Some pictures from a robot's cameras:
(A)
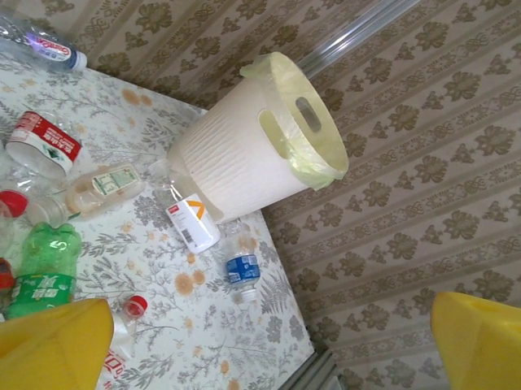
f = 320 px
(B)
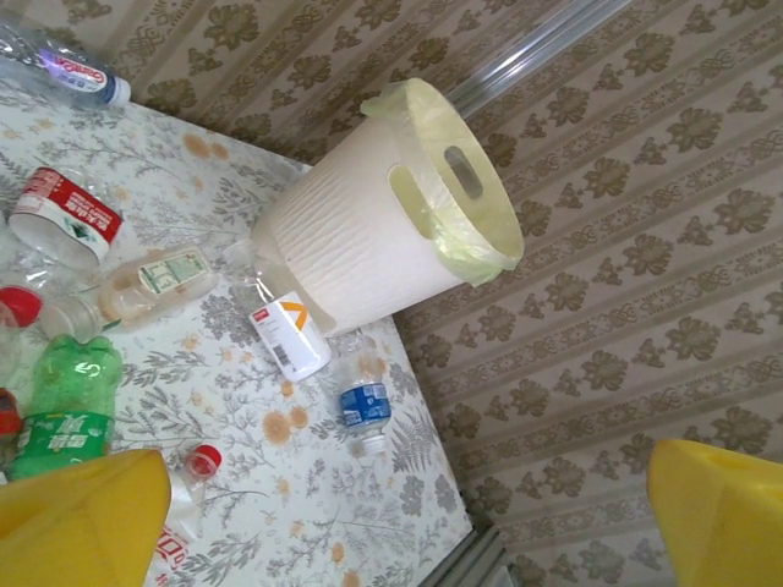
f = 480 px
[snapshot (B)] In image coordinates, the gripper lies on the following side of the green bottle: right.
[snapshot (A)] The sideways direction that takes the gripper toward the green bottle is left.
